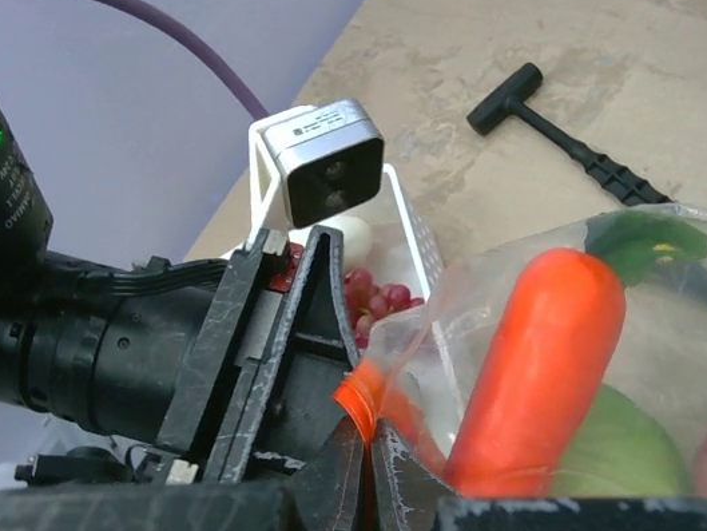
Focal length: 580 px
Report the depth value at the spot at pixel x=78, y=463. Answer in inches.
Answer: 15.6 in
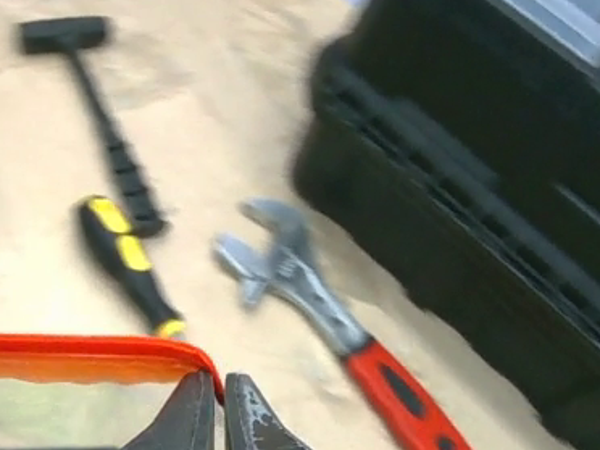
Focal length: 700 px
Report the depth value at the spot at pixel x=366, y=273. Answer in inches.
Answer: 19.9 in
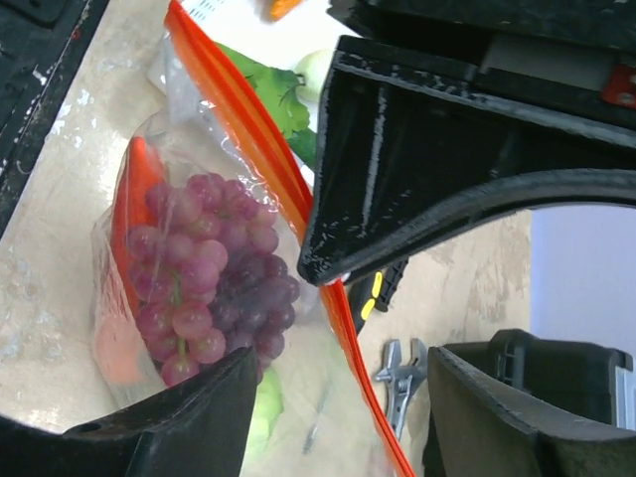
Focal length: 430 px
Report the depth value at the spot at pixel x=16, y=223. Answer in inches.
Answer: 12.2 in
